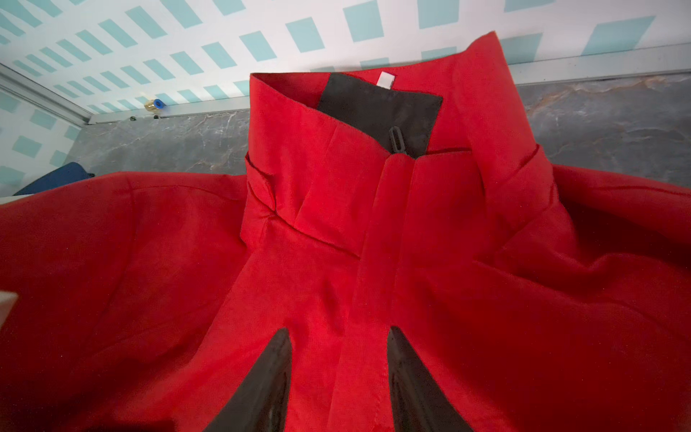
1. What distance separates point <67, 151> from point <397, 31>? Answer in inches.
Looks like 28.3 in.
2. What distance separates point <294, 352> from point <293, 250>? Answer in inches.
Looks like 2.8 in.
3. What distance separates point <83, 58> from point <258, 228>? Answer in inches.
Looks like 20.2 in.
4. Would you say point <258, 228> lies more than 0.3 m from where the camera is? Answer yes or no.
no
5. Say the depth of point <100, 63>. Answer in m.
Roughly 0.422 m from the viewpoint.
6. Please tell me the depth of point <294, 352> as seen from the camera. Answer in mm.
180 mm, roughly.
